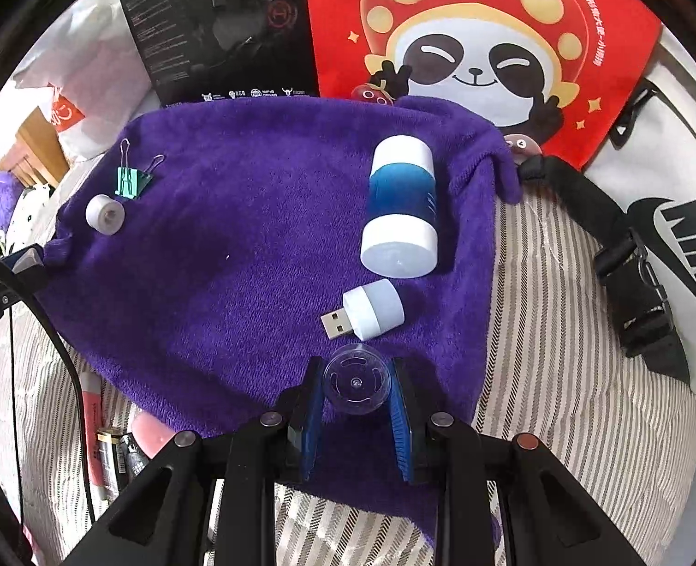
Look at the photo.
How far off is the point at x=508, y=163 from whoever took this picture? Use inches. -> Looks like 5.5 inches.
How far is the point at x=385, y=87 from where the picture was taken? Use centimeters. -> That's 16.4 centimeters.
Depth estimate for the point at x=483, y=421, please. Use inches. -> Depth: 4.5 inches.
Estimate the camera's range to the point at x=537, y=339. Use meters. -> Its depth is about 0.131 meters.
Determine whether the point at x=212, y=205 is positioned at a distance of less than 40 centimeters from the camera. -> Yes.
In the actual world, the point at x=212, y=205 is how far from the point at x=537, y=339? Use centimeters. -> About 22.0 centimeters.
